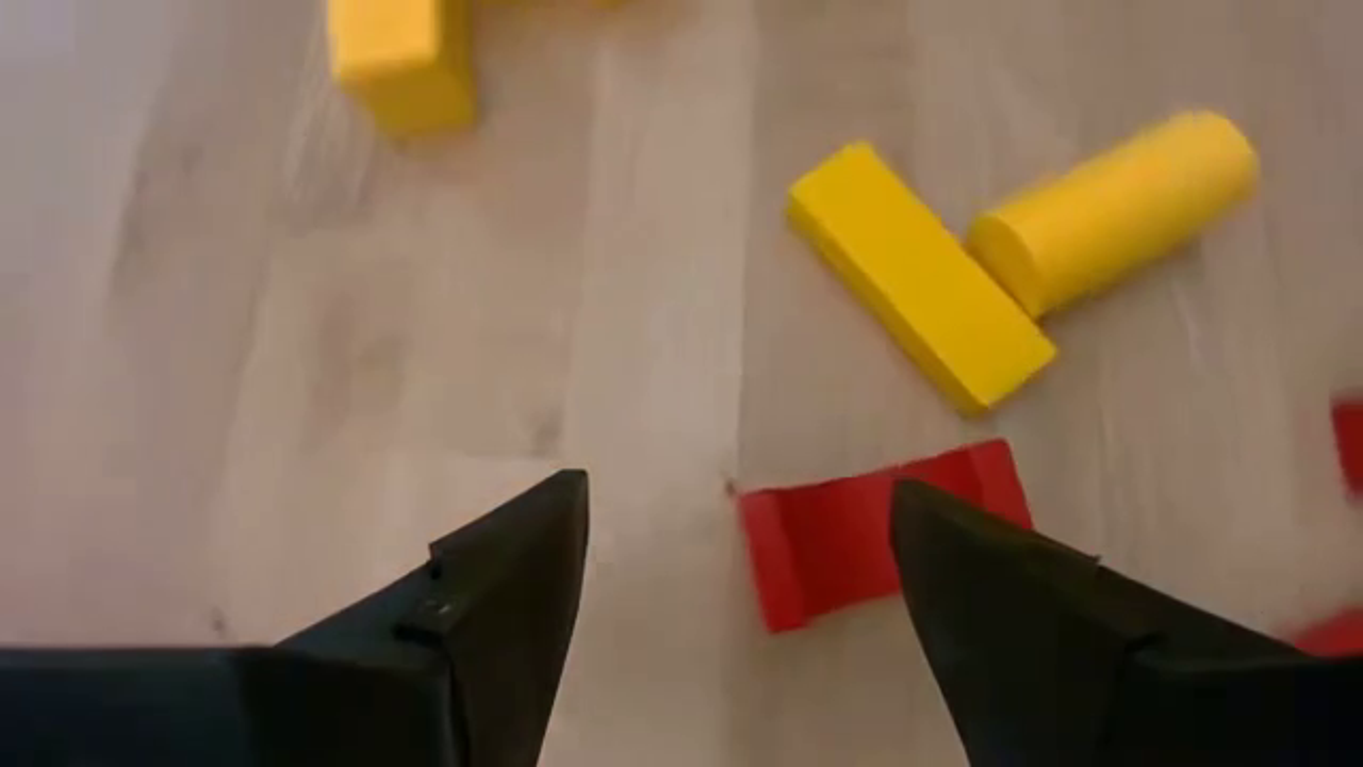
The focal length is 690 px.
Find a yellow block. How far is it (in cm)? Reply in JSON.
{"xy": [976, 344], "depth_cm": 17.0}
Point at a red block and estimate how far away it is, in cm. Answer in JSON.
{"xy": [816, 525], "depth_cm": 16.7}
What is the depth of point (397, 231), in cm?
20.3
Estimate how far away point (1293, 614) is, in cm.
16.6
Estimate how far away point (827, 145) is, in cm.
20.1
